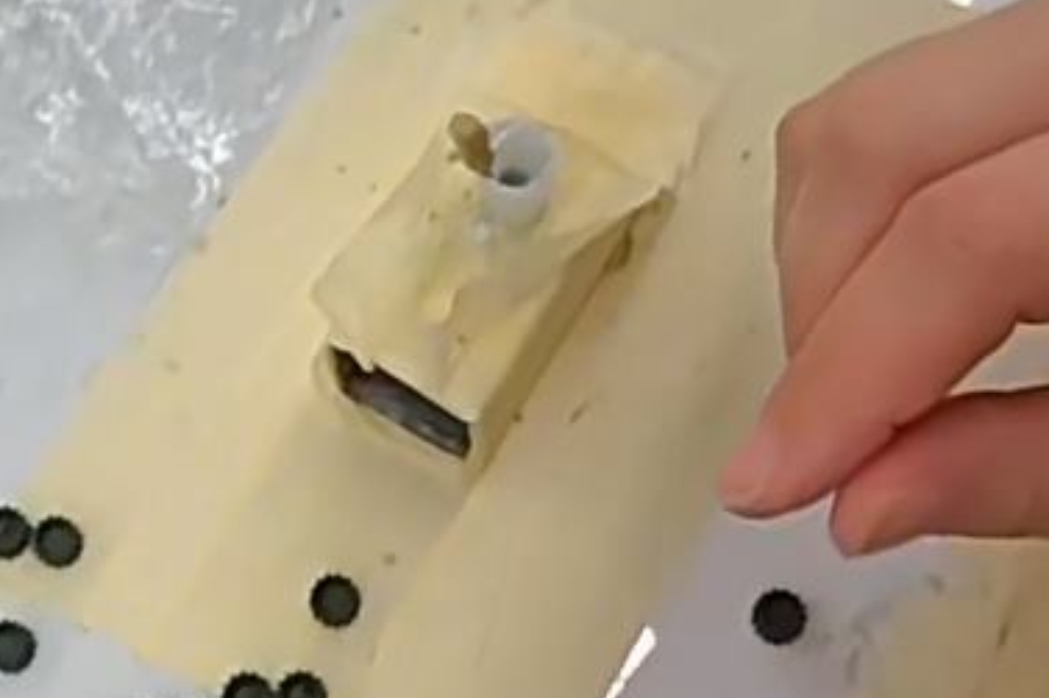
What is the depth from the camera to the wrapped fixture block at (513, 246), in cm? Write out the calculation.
Edge pixels: (631, 43), (377, 438)
True span parallel to the image plane ≈ 8.5 cm
Apparent span = √((631 − 377)² + (438 − 43)²) = 470 px
Focal length ≈ 1590 px
Depth = focal length × true span / apparent span = 1590 × 8.5 / 470 = 28.8 cm
